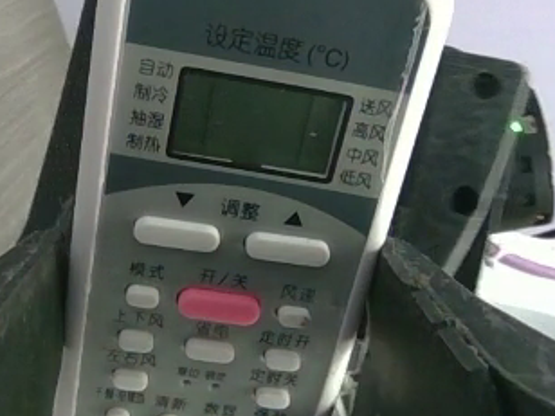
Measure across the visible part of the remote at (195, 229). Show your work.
True span ~ 5.0 cm
Edges: (74, 215), (376, 252)
Apparent span = sqrt((376 - 74)**2 + (252 - 215)**2) = 304 px
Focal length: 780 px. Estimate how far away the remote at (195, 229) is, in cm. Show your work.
Distance = focal length * true span / apparent span = 780 * 5.0 / 304 = 12.8 cm
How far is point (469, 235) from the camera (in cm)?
19.0
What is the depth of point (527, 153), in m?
0.28
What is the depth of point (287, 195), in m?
0.12
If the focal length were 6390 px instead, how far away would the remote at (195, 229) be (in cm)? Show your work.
Distance = focal length * true span / apparent span = 6390 * 5.0 / 304 = 105.1 cm
